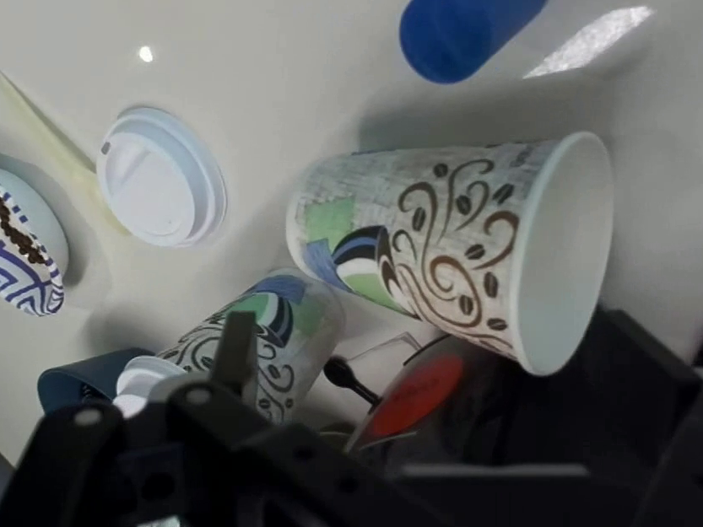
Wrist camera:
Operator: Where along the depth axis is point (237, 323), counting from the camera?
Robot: Approximately 14.7 cm.
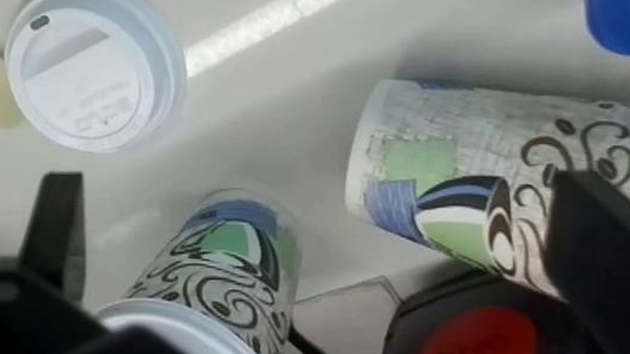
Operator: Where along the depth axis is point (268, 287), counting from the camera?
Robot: Approximately 39.1 cm.
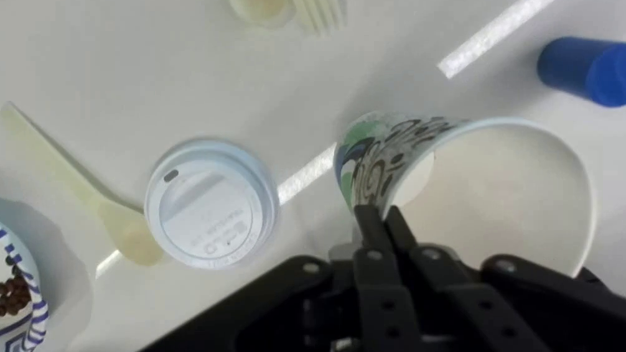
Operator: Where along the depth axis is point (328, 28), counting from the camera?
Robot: Approximately 27.7 cm.
